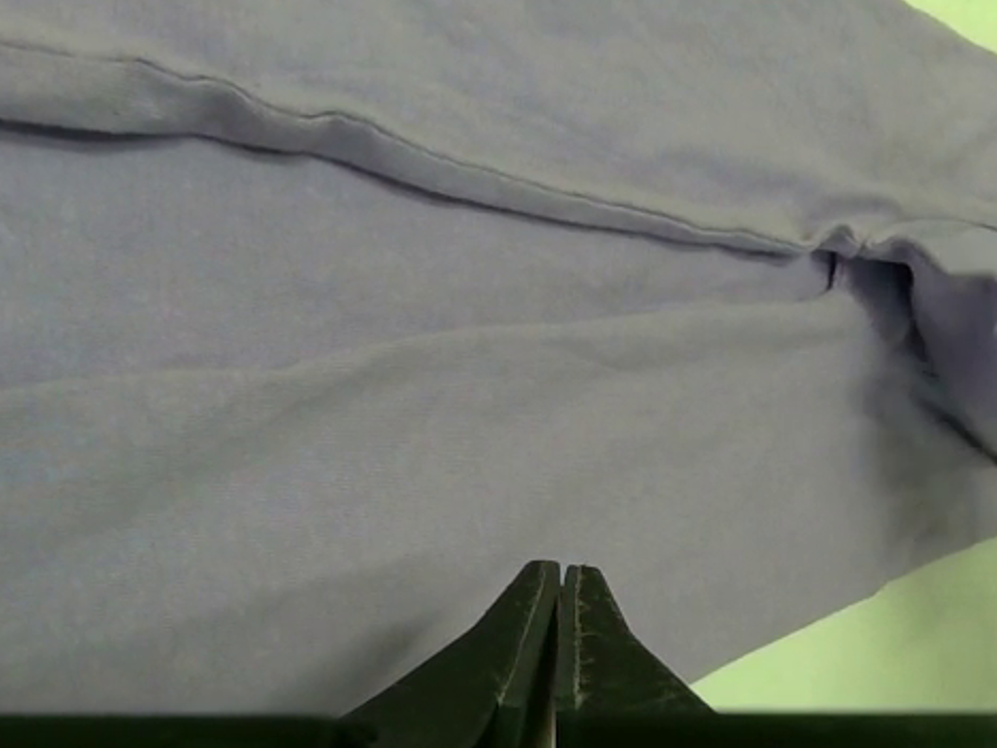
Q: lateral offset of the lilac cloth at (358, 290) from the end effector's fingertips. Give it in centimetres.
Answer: 4.3cm left
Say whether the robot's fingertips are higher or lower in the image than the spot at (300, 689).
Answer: higher
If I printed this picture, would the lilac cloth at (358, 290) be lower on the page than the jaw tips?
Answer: no
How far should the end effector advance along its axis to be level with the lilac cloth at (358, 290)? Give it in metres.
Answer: 0.058m
